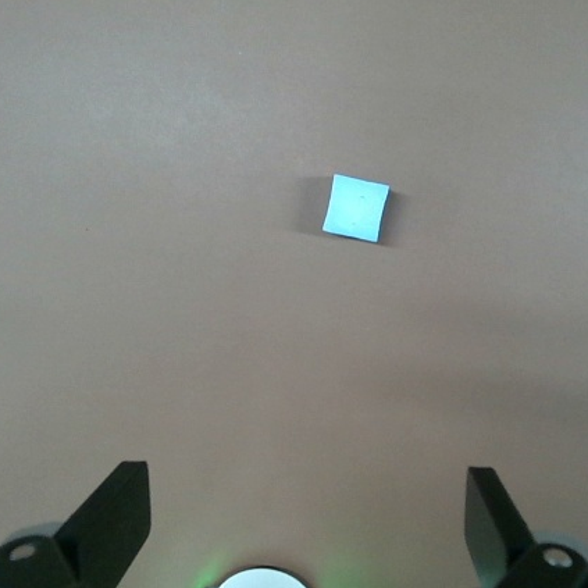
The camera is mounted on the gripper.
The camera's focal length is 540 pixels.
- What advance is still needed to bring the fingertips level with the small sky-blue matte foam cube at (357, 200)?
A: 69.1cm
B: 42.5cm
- B
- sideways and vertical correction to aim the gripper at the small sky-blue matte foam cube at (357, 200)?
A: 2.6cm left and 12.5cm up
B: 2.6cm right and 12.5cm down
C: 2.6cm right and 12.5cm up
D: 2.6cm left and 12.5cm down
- C
